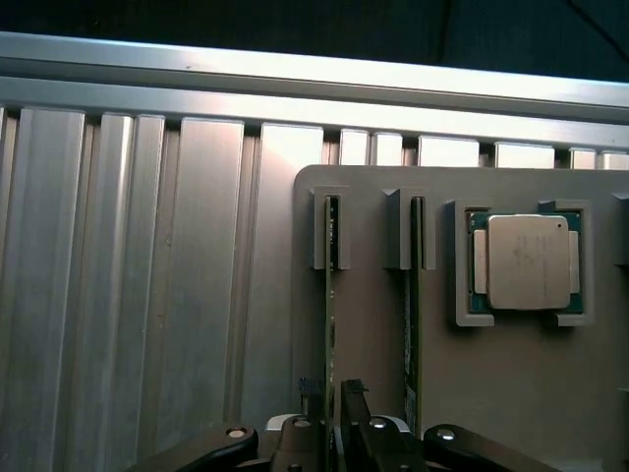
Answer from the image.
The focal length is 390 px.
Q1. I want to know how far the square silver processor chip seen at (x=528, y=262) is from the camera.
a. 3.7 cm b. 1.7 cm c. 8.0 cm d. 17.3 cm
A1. d

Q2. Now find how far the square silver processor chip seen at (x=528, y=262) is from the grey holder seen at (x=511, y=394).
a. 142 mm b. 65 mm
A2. b

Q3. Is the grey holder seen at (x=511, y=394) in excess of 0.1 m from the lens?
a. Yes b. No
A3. a

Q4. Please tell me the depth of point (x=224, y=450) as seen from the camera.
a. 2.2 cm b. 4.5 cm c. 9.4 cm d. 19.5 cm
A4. c

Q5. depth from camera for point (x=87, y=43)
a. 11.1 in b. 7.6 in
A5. b

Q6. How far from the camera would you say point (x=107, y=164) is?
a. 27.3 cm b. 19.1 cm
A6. b

